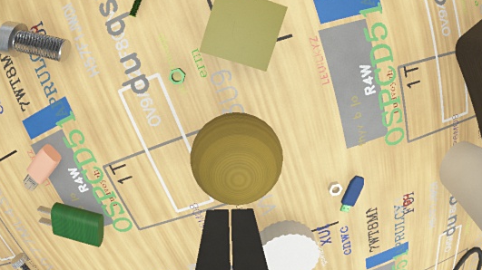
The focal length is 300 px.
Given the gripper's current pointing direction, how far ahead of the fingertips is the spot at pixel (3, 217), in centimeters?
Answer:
Around 11.6 centimeters to go.
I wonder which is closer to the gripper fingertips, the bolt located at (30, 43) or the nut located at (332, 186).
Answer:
The nut is the closer one.
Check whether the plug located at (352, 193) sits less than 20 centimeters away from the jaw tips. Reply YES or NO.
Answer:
YES.
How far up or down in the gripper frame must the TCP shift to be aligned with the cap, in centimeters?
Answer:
10.0 centimeters down in the wrist view.
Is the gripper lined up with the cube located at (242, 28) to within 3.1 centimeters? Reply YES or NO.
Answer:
NO.
